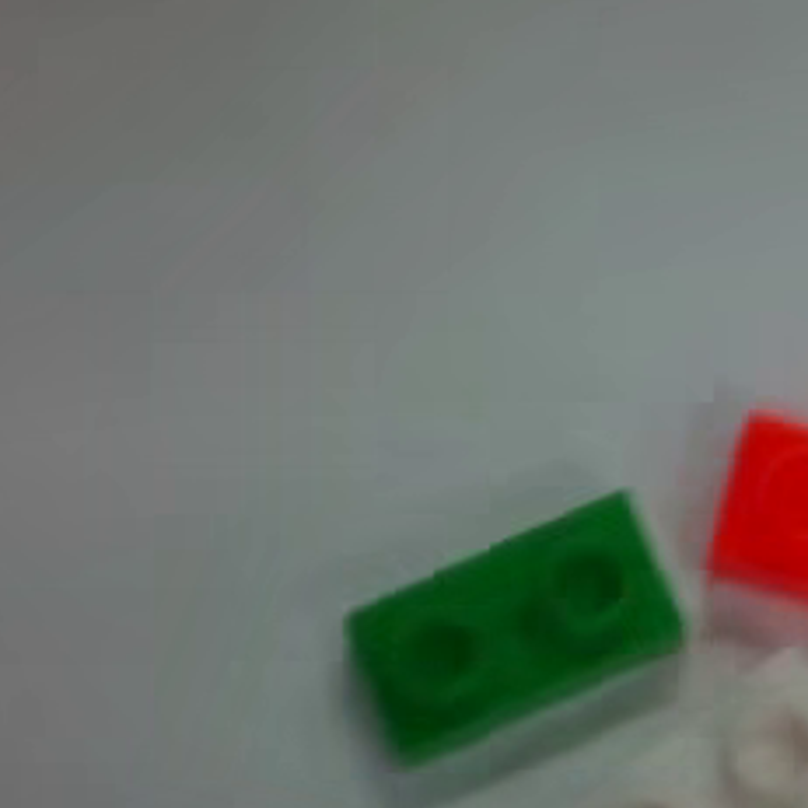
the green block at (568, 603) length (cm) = 3
